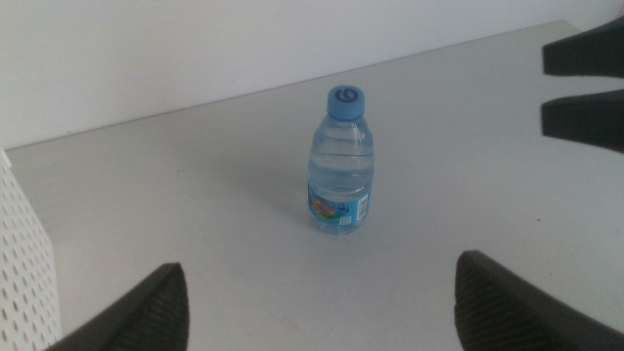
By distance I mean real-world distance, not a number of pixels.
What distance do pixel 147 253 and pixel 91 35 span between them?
0.252 metres

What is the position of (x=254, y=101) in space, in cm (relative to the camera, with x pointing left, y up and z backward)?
(8.7, 10.7, -62.0)

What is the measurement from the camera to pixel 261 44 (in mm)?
583

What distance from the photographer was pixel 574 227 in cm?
46.8

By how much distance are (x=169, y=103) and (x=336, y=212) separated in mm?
307

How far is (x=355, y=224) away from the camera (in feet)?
1.461

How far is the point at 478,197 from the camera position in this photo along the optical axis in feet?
1.633

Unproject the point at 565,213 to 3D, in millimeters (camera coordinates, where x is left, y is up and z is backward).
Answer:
(-270, -38, -482)

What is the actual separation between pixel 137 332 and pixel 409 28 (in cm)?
65.4

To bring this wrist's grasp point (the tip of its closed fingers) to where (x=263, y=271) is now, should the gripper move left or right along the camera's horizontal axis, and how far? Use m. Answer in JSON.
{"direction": "left", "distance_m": 0.055}

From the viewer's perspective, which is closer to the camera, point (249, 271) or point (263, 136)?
point (249, 271)

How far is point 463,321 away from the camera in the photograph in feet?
0.376

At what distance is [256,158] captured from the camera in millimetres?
541

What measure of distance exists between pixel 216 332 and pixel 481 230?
0.284 meters

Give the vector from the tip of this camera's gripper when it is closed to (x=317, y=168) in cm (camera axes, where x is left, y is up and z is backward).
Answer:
(0.3, 3.7, -28.0)

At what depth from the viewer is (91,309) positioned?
40.3cm

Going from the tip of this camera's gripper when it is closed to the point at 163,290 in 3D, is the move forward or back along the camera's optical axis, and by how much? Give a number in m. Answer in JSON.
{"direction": "back", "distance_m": 0.020}

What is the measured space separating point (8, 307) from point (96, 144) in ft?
1.005

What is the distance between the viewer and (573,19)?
800 mm

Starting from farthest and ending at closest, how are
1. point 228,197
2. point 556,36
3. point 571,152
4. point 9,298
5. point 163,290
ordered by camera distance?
point 556,36 > point 571,152 > point 228,197 > point 9,298 > point 163,290

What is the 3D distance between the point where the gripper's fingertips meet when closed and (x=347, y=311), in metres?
0.298

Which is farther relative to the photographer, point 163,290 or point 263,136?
point 263,136

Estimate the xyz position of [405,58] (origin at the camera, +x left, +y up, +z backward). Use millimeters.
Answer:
(-140, 188, -700)

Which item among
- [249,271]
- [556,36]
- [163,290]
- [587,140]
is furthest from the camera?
[556,36]

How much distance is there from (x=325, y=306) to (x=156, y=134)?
0.324 metres

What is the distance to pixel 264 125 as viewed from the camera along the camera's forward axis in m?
0.585

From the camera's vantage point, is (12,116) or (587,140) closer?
(587,140)
